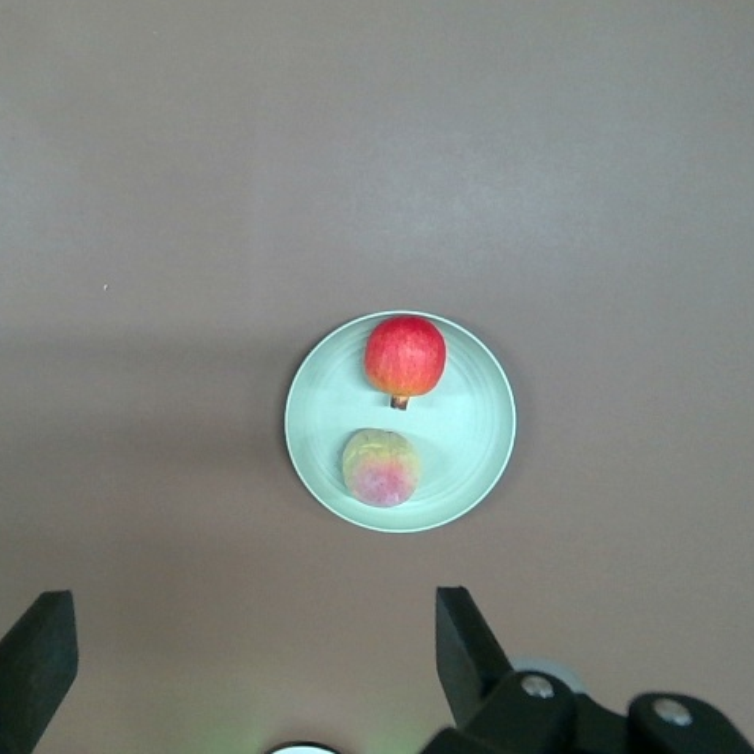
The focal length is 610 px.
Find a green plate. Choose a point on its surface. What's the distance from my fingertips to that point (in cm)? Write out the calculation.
Where the fingertips would meet: pixel (256, 599), depth ≈ 16.4 cm
Green plate: pixel (459, 426), depth ≈ 61.6 cm
Ahead = object depth - fingertip depth = 61.6 - 16.4 = 45.2 cm
Right of the fingertips ≈ 17.5 cm
Down from the fingertips ≈ -1.0 cm
Distance = √(ahead² + right² + down²) = √(45.2² + 17.5² + (-1.0)²) = 48.5 cm
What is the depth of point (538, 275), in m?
0.59
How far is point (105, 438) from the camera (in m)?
0.67
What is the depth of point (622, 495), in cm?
61.6
